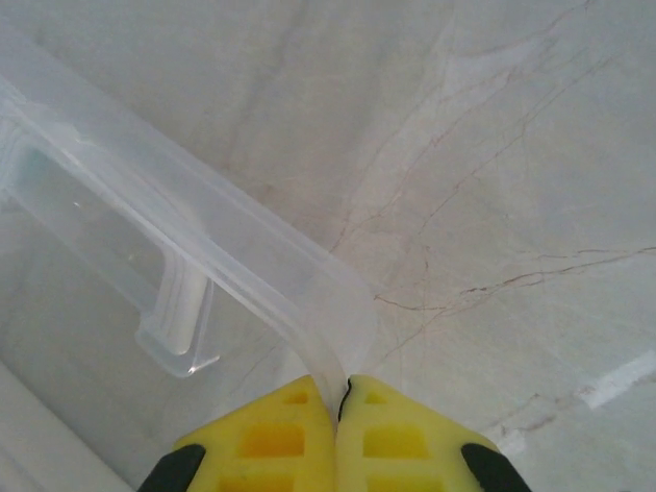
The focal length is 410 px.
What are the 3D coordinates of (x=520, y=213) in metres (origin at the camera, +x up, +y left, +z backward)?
(0.012, -0.070, -0.149)

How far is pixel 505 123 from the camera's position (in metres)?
0.148

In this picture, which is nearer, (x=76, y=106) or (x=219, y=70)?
(x=219, y=70)

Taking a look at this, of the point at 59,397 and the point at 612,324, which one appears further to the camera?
the point at 59,397

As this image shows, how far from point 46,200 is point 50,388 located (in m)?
0.104

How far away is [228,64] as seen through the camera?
0.178 meters

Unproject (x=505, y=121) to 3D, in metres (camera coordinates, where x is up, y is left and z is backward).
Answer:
(0.045, -0.064, -0.148)

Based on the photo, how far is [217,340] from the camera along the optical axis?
191mm

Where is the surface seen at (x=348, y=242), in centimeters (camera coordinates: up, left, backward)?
(0.2, -0.8, -16.9)

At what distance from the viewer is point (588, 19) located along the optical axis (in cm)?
13.7

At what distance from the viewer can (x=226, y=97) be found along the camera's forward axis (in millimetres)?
179

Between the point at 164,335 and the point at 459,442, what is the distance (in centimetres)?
16.9

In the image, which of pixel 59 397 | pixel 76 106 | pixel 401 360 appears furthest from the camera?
pixel 59 397

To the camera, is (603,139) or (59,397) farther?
(59,397)

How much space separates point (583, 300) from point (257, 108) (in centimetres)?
14.8

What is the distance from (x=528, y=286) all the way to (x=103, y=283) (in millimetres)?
197

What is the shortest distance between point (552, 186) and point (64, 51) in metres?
0.233

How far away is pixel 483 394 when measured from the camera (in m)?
0.159

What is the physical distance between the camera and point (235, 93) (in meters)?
0.178

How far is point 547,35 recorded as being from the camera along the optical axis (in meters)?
0.141

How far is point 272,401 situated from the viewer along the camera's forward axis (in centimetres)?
7.7

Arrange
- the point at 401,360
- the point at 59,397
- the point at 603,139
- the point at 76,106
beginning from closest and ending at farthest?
the point at 603,139 < the point at 401,360 < the point at 76,106 < the point at 59,397

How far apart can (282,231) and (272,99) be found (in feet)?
0.185
